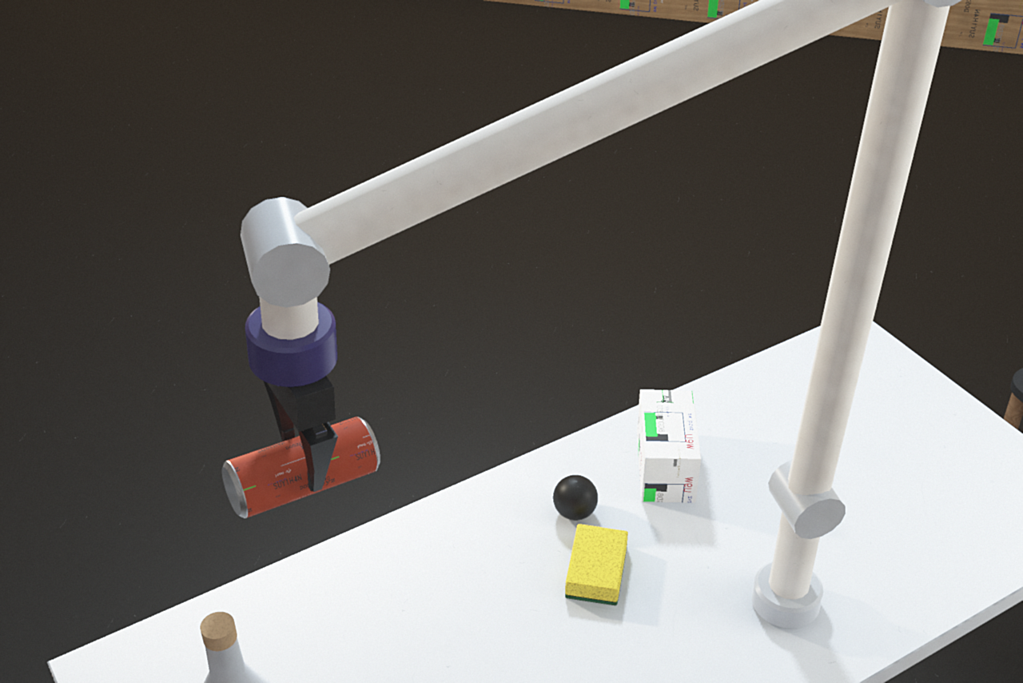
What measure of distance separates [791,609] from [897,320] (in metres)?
1.789

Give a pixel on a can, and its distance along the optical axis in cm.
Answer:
[288,469], 115.0 cm

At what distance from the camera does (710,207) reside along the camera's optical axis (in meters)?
3.509

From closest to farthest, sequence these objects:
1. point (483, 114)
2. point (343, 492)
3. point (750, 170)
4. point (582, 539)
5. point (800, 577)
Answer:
point (800, 577)
point (582, 539)
point (343, 492)
point (750, 170)
point (483, 114)

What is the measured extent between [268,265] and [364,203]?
0.287 ft

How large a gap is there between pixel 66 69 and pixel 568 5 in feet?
5.412

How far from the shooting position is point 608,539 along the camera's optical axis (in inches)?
62.07

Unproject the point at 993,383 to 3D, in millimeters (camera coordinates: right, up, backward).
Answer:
(1088, -95, -2955)

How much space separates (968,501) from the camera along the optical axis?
5.452 feet

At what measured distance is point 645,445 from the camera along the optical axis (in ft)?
5.352

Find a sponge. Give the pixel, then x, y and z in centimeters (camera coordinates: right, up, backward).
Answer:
(596, 565), at (10.0, -26.4, -154.6)

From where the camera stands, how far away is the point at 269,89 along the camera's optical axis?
13.175 ft

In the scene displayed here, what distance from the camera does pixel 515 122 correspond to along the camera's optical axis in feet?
3.333

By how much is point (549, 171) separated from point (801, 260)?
0.758 meters

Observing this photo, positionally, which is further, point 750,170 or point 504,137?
point 750,170

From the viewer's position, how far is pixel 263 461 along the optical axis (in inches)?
45.15

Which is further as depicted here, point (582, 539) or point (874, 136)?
point (582, 539)

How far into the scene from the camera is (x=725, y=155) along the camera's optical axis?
3.713 meters

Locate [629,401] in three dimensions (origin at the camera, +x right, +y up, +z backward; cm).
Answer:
(26.2, -13.4, -291.0)
